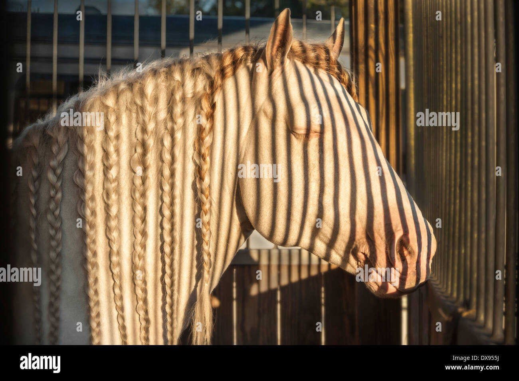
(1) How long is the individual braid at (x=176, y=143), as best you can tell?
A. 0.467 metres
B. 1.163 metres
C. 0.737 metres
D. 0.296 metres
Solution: C. 0.737 metres
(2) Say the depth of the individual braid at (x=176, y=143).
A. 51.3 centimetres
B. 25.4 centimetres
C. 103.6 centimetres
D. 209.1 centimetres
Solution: C. 103.6 centimetres
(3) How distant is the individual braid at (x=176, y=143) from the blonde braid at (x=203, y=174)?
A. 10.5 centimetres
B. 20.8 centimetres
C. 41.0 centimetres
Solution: A. 10.5 centimetres
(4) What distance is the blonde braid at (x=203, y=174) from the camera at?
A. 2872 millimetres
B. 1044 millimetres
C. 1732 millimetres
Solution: B. 1044 millimetres
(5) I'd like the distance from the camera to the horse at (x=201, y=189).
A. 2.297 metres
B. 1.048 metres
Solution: B. 1.048 metres
